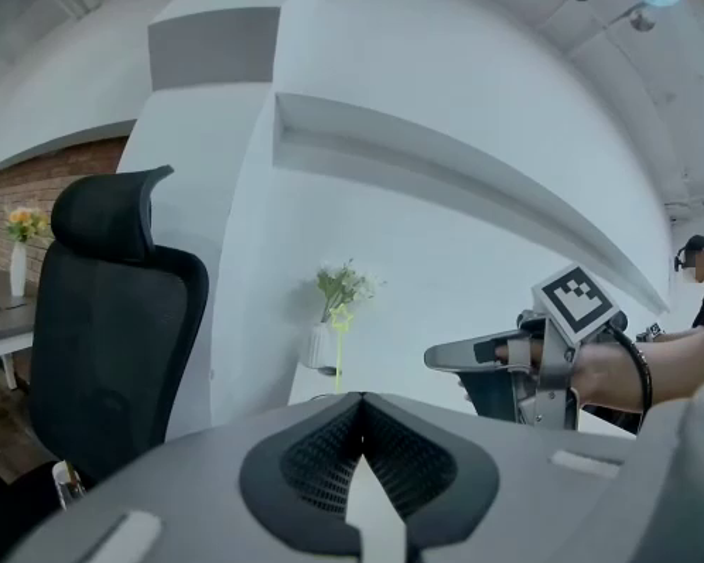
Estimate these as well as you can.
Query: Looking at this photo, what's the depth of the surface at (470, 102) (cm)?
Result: The depth is 52.6 cm.
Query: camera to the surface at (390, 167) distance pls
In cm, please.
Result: The depth is 66.2 cm.
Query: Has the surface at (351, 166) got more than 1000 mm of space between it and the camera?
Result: No
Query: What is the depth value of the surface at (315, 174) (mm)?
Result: Roughly 629 mm from the viewpoint.
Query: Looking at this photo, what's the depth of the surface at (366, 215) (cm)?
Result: That's 65.2 cm.
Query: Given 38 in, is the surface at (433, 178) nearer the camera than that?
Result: Yes
